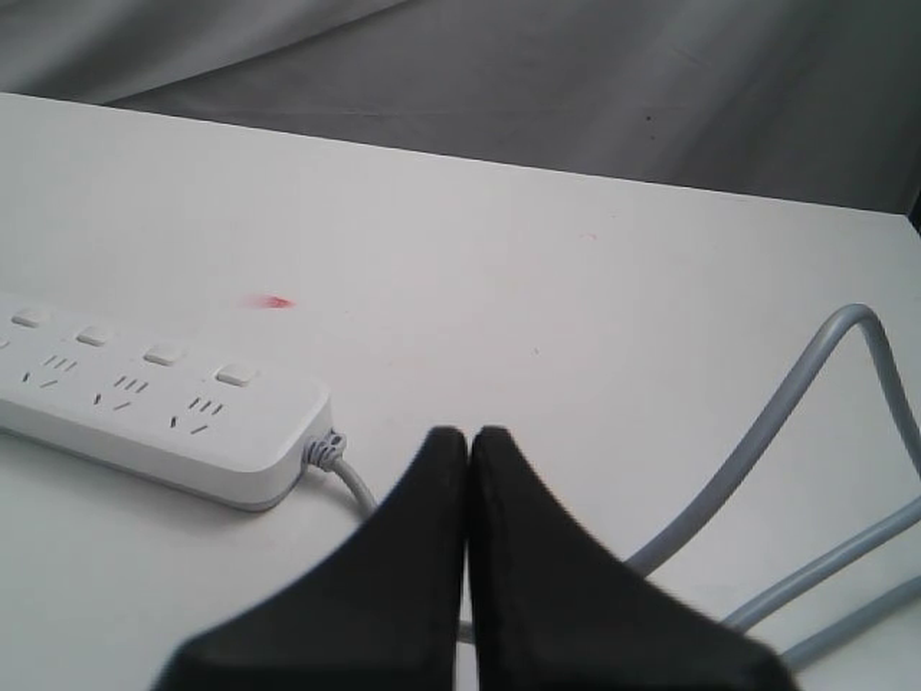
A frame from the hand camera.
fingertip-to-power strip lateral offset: 114 millimeters to the left.
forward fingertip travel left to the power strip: 192 millimeters.
